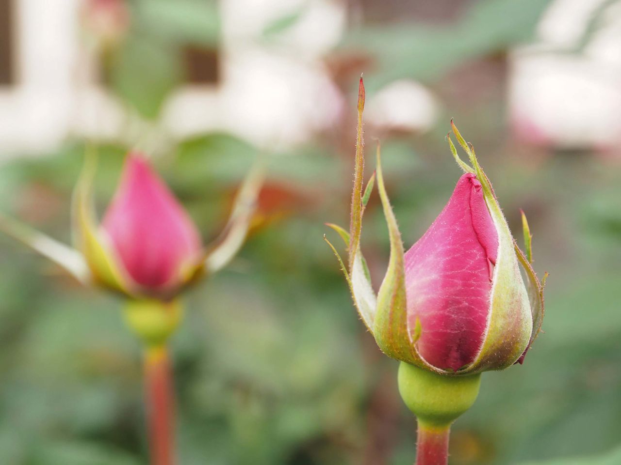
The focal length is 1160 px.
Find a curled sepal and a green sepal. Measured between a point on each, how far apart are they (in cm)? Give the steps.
Curled sepal: pixel (503, 290), depth ~ 14.4 cm
Green sepal: pixel (394, 294), depth ~ 14.2 cm
Offset across the image ~ 1.4 cm
Depth offset = 14.4 - 14.2 = 0.2 cm
Distance = sqrt(offset across the image**2 + depth offset**2) = sqrt(1.4**2 + 0.2**2) = 1.4 cm
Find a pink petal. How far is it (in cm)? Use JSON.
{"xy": [453, 279], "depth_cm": 14.8}
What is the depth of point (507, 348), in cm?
14.5
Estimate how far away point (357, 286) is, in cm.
15.4
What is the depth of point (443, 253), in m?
0.148
